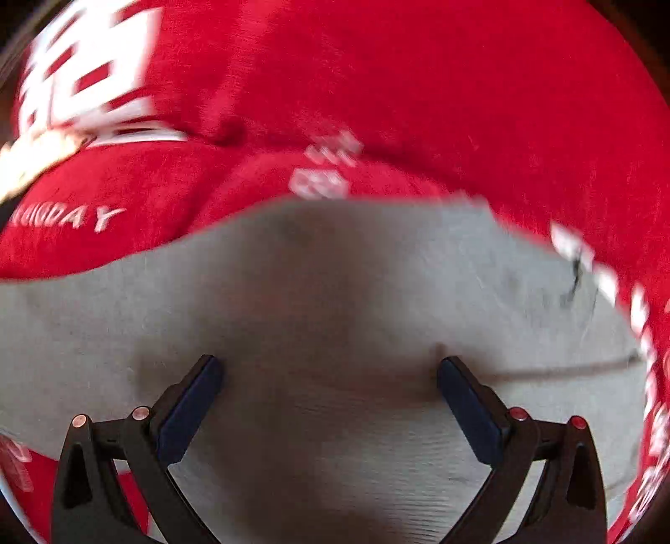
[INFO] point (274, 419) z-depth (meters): 0.093
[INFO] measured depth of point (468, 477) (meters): 0.079
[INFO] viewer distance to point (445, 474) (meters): 0.079
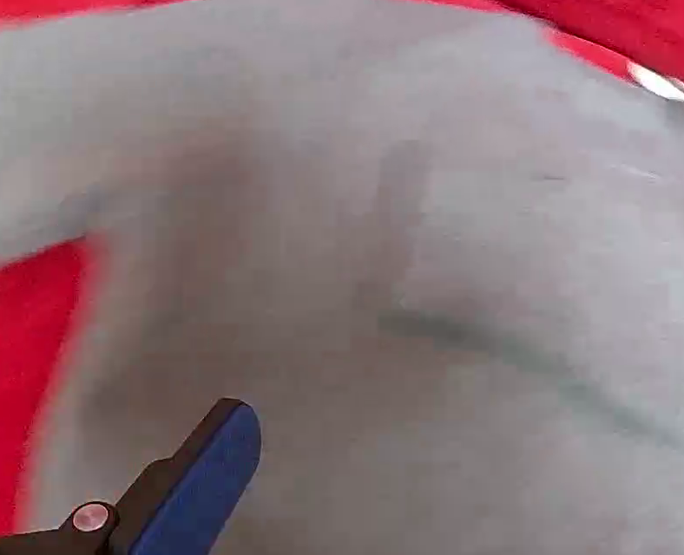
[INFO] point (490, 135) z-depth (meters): 0.223
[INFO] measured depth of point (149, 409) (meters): 0.147
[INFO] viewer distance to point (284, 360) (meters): 0.161
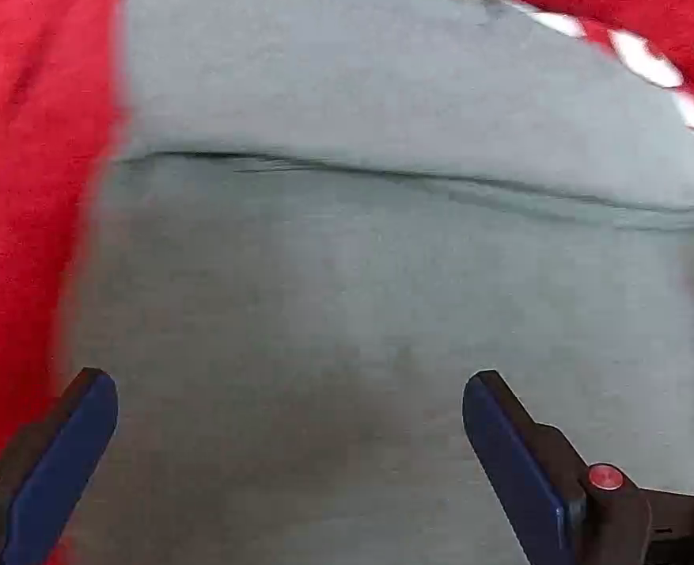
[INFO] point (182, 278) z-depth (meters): 0.149
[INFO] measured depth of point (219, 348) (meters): 0.142
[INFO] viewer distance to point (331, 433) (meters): 0.141
